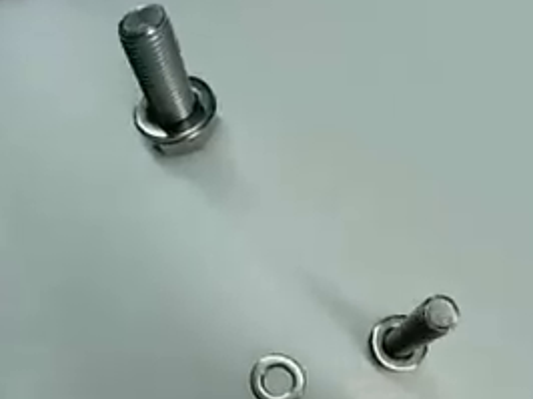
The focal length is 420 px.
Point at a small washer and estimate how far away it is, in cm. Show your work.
Pixel: (275, 363)
Edges: (251, 380), (305, 380)
Apparent size = 305 − 251 = 54 px
Real size ≈ 1.9 cm
Distance from the camera = focal length × real size ÷ apparent size = 420 × 1.9 ÷ 54 = 14.8 cm
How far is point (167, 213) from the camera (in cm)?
17.2
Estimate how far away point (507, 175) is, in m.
0.175
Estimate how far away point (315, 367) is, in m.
0.148
